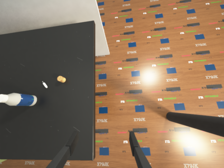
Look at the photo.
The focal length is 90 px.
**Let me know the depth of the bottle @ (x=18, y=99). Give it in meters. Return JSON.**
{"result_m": 0.373}

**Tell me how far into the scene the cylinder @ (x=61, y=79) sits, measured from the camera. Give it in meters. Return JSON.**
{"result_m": 0.431}

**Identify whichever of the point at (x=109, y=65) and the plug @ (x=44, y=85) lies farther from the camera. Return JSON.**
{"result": "point at (x=109, y=65)"}

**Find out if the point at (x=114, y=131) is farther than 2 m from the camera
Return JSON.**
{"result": false}

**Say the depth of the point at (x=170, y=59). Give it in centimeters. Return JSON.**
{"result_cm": 105.5}

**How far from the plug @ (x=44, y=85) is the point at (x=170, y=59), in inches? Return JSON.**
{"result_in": 47.5}

